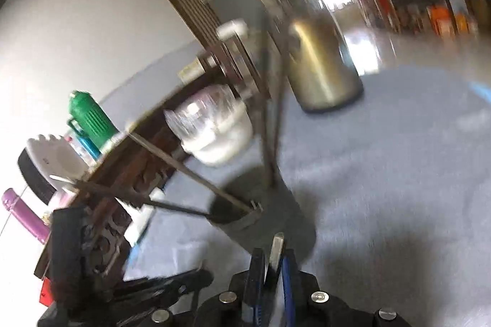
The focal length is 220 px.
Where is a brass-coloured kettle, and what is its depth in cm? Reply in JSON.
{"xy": [323, 75], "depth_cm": 36.6}
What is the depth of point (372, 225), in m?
0.22
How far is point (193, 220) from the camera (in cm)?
40.2
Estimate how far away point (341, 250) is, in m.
0.22
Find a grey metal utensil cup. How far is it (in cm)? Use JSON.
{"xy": [277, 213], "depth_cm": 18.0}
